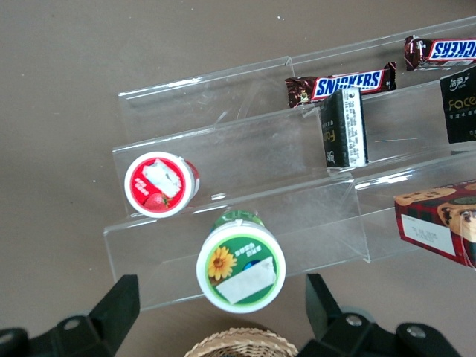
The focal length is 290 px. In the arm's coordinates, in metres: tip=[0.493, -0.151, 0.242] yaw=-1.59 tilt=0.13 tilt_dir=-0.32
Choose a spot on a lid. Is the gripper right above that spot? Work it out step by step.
Lid: at (159, 181)
Going straight down, the gripper lands at: (224, 267)
Error right in the image ≈ -0.053 m
Error up in the image ≈ 0.052 m
Image right, in the arm's axes = (cos(yaw), sin(yaw)) = (cos(-1.59), sin(-1.59)) = (-0.019, -1.000)
Image up, in the arm's axes = (-sin(yaw), cos(yaw)) = (1.000, -0.019)
Move = error right * image right + error up * image up = -0.053 * (-0.019, -1.000) + 0.052 * (1.000, -0.019) = (0.053, 0.052) m
New position = tip + move = (0.493, -0.151) + (0.053, 0.052) = (0.546, -0.099) m
Distance to move = sqrt(0.053^2 + 0.052^2) = 0.074 m
Lined up (within 0.02 m)? 0.074 >= 0.02, so no
